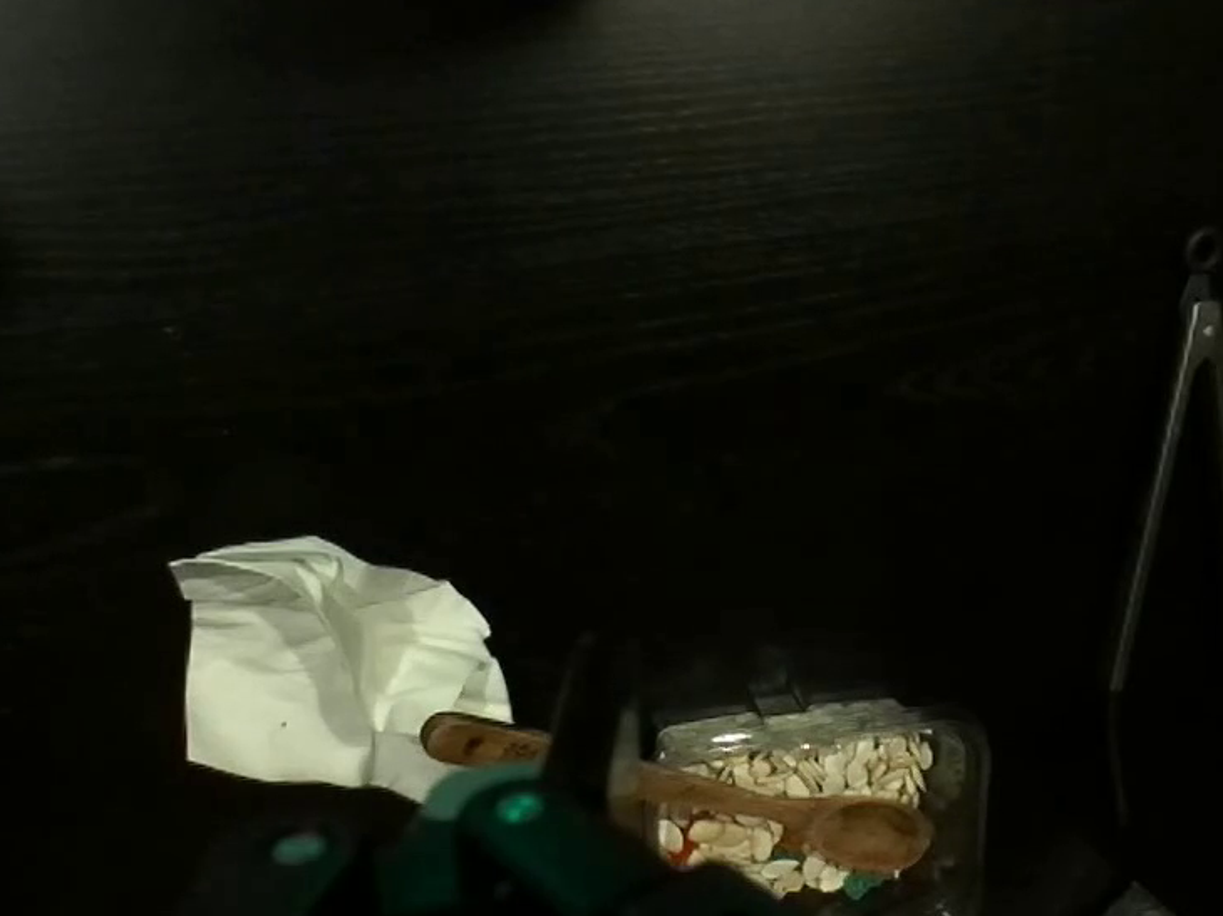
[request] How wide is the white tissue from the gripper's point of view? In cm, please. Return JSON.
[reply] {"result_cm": 14.5}
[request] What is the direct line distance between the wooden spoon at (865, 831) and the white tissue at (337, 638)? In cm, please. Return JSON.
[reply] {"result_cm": 28.8}
